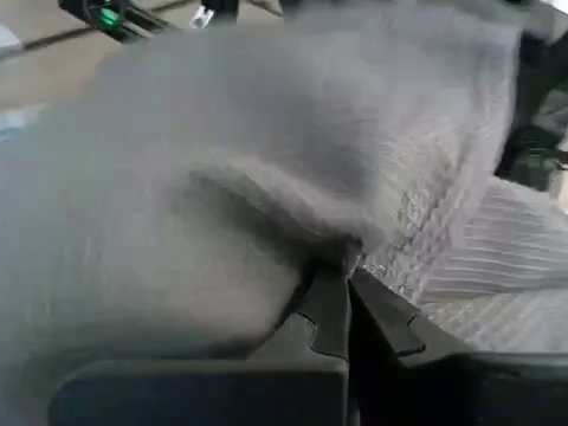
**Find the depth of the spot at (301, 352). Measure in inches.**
Somewhere near 2.4 inches.

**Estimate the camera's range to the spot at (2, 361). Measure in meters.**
It's 0.097 meters away.

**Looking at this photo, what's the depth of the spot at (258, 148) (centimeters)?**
11.8 centimeters.

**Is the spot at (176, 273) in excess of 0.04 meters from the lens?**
yep

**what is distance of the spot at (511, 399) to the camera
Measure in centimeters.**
The camera is 3.4 centimeters from the spot at (511, 399).

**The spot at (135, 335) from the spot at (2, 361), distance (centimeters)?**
I get 3.4 centimeters.

